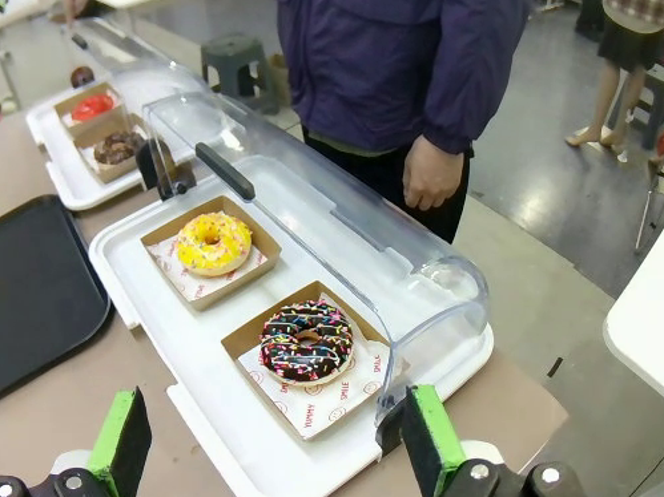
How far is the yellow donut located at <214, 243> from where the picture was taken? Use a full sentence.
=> Seen from the camera, the yellow donut located at <214, 243> lies at a depth of 60 centimeters.
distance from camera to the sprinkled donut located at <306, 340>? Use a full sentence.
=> Judging by eye, the sprinkled donut located at <306, 340> is 47 centimeters from the camera.
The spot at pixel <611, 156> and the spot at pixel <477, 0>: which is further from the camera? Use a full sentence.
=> Between the spot at pixel <611, 156> and the spot at pixel <477, 0>, the object deeper in the scene is the spot at pixel <611, 156>.
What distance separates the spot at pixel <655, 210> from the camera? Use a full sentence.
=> The spot at pixel <655, 210> sits 183 centimeters from the camera.
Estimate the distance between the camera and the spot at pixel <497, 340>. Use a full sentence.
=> The estimated depth of the spot at pixel <497, 340> from the camera is 142 centimeters.
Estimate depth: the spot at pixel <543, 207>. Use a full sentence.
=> The camera is separated from the spot at pixel <543, 207> by 187 centimeters.
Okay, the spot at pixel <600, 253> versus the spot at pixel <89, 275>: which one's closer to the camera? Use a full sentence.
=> When the spot at pixel <600, 253> and the spot at pixel <89, 275> are compared by distance to the camera, the closer is the spot at pixel <89, 275>.
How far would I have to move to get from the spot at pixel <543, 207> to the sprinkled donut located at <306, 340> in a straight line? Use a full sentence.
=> In the real scene, the spot at pixel <543, 207> and the sprinkled donut located at <306, 340> are separated by 169 centimeters, point to point.
